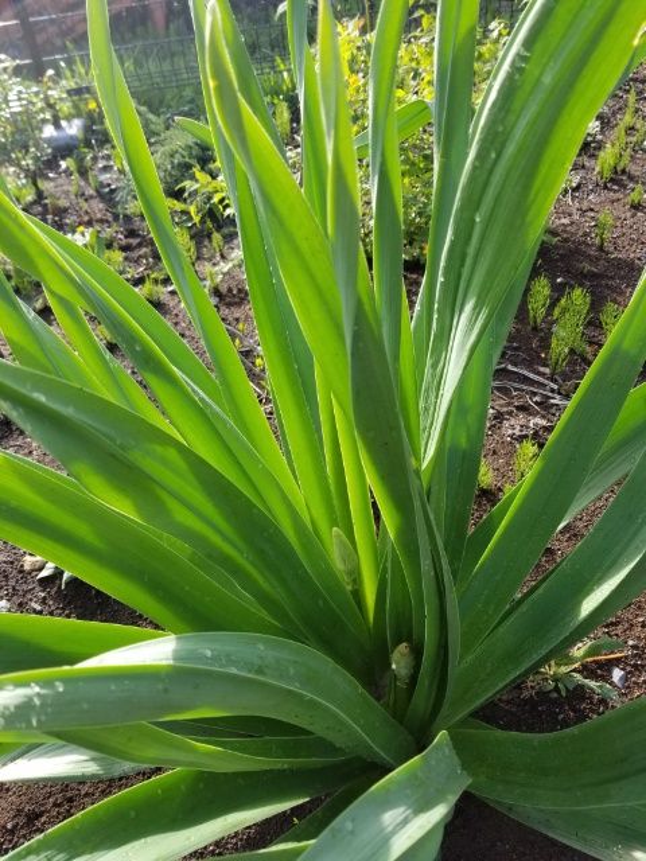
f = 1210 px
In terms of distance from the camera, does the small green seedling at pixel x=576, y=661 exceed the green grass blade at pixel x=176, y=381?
Yes.
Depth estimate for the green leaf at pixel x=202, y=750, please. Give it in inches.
30.2 in.
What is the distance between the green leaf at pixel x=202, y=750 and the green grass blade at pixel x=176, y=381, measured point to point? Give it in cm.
25.8 cm.
